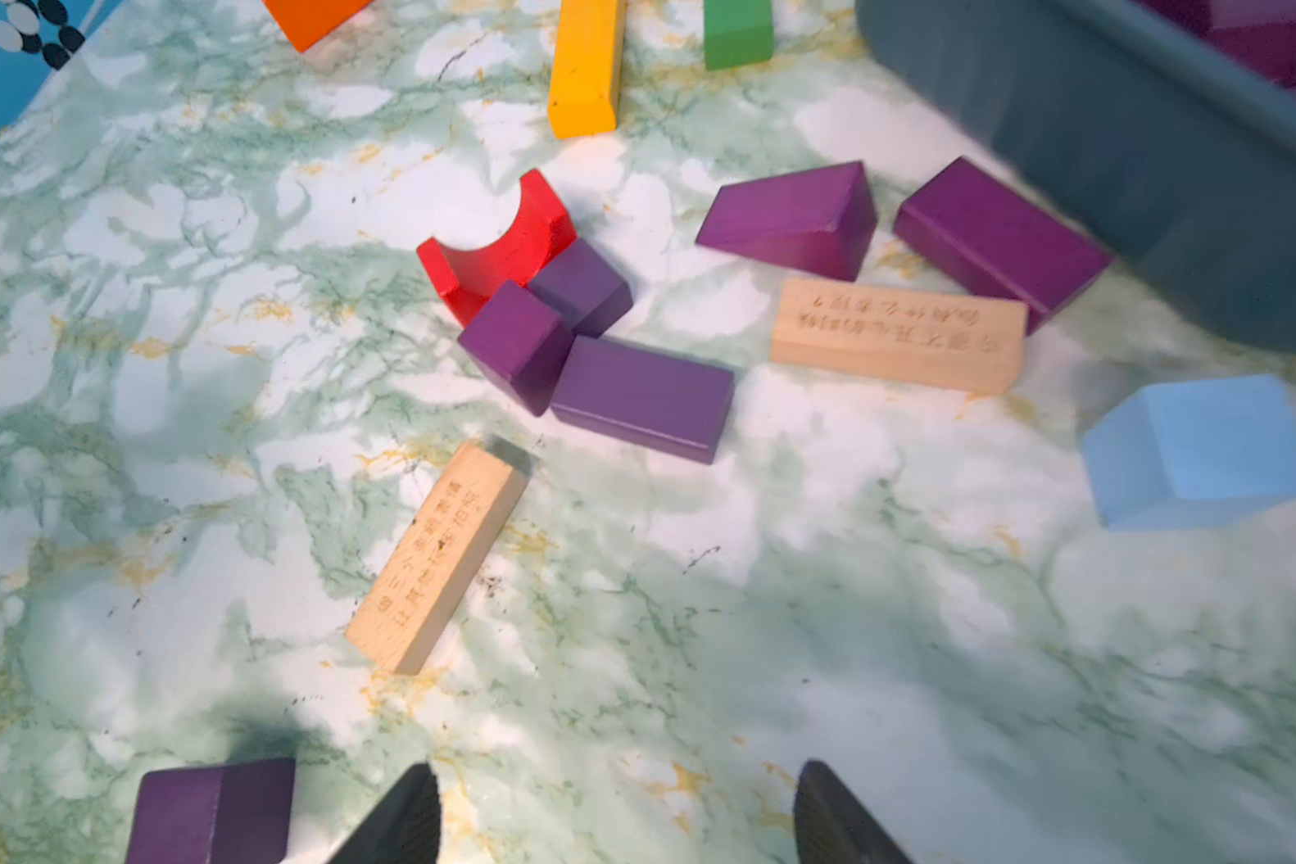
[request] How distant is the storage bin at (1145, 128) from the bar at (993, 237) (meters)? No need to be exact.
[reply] roughly 0.04 meters
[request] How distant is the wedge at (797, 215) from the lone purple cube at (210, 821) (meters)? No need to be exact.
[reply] roughly 0.27 meters
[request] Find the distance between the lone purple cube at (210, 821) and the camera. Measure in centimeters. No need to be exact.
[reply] roughly 16 centimeters
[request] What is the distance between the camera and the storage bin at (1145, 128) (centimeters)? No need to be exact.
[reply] roughly 15 centimeters
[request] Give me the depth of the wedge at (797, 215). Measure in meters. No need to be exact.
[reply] roughly 0.20 meters
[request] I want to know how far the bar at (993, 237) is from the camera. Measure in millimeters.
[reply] roughly 187 millimeters
